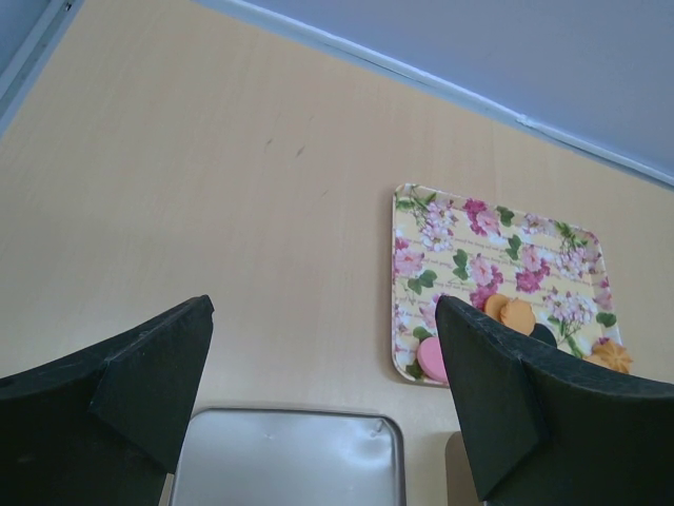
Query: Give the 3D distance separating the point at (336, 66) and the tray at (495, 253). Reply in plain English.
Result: Straight-line distance, the point at (336, 66) to the tray at (495, 253): 29.9 cm.
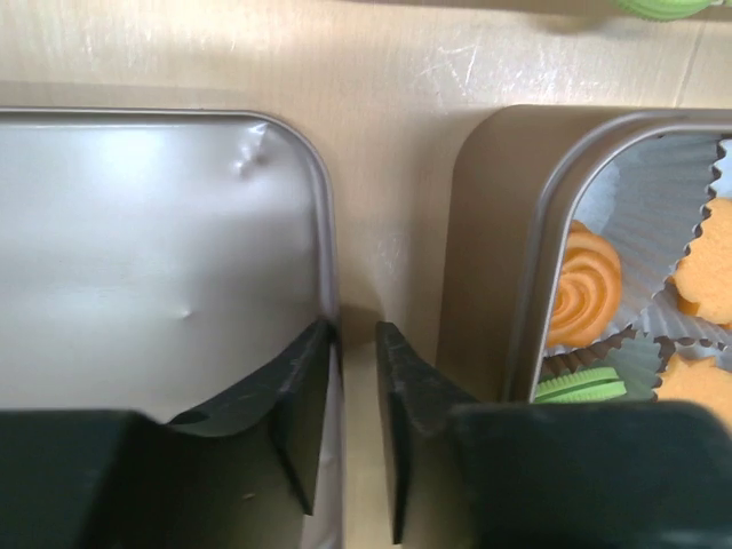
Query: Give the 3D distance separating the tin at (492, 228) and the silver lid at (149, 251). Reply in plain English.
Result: Straight-line distance, the tin at (492, 228) to the silver lid at (149, 251): 9.8 cm.
